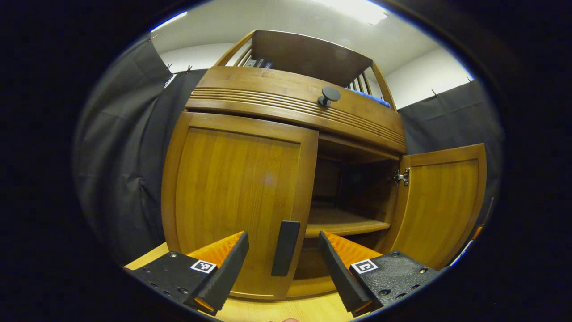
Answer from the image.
camera depth of the point at <284, 256> ... 19.6 cm
camera depth of the point at <254, 263> ... 21.5 cm
camera depth of the point at <237, 150> ... 22.6 cm
camera depth of the point at <216, 114> ... 22.1 cm
camera depth of the point at <248, 95> ... 23.9 cm
camera depth of the point at <355, 194> ... 51.6 cm
the point at <248, 95> to the point at <254, 263> straight line ... 37.4 cm
the point at <266, 192> z-depth ... 23.4 cm
